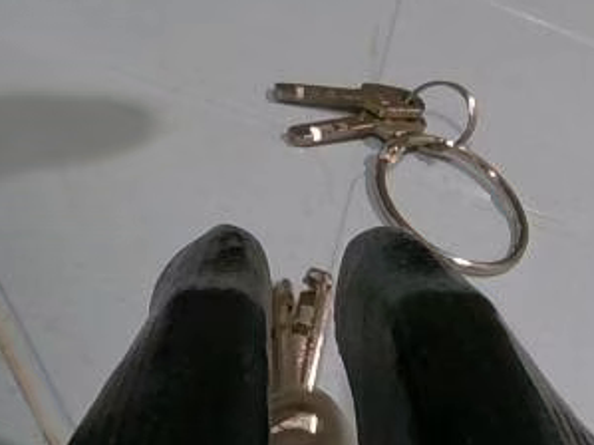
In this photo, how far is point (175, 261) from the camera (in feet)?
0.301

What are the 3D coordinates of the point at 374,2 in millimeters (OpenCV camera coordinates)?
(24, -69, 253)

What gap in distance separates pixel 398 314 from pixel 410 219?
114 millimetres

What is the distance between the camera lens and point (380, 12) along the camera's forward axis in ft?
0.821

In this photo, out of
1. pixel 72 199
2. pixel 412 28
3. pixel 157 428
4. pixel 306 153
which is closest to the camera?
pixel 157 428

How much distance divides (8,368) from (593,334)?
12.6cm

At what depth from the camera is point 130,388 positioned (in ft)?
0.224

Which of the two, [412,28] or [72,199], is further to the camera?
[412,28]

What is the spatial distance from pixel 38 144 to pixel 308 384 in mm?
71

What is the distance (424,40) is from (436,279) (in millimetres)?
178

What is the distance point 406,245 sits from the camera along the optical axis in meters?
0.092

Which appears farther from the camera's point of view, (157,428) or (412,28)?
(412,28)

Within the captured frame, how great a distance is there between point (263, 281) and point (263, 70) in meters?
0.125

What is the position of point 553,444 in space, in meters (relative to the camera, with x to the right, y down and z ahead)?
(0.020, 0.018, 0.065)

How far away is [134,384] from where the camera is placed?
0.069 m

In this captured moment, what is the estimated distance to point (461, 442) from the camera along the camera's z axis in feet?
0.210

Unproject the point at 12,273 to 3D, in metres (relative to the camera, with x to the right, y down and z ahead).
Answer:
(-0.049, 0.009, 0.136)

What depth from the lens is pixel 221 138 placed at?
0.181m

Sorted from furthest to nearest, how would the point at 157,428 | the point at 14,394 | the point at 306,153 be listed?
the point at 306,153
the point at 14,394
the point at 157,428

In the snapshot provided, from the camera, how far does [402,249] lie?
0.091 m

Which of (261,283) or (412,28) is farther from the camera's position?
(412,28)

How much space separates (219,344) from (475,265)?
0.396 feet

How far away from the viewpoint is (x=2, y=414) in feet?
0.392
